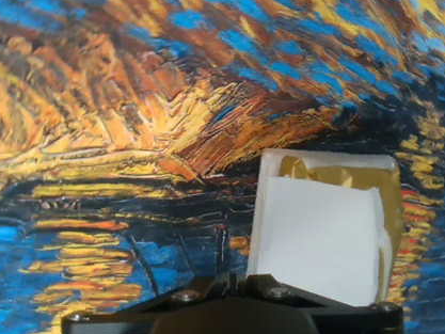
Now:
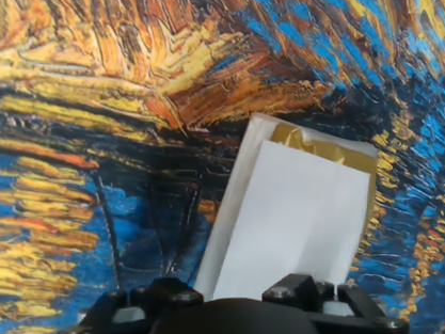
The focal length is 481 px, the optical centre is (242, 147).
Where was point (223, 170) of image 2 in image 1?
[247, 206]
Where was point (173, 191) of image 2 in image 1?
[201, 235]
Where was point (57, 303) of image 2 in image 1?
out of view
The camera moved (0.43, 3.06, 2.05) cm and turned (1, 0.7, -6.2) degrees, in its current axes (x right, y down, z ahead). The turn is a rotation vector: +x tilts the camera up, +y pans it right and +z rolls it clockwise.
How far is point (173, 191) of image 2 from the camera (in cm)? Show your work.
Match in image 1: (201, 235)
Lens distortion: small
Corrected for the turn = (201, 235) rotated by (-1, -0.7, 6.2) degrees = (185, 239)
Disparity in y = 239 − 191 = 48 px
Pixels from centre = 239 − 147 = 92 px
Depth = (focal length × move down − pixels from centre × move ahead) / disparity = (481 × 3.06 − 92 × 2.05) / 48 = (1471.86 − 188.6) / 48 = 1283.26 / 48 = 26.7 cm
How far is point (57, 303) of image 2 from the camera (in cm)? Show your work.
Match in image 1: out of view, so can't triangulate
Depth by eye ≈ 24.5 cm
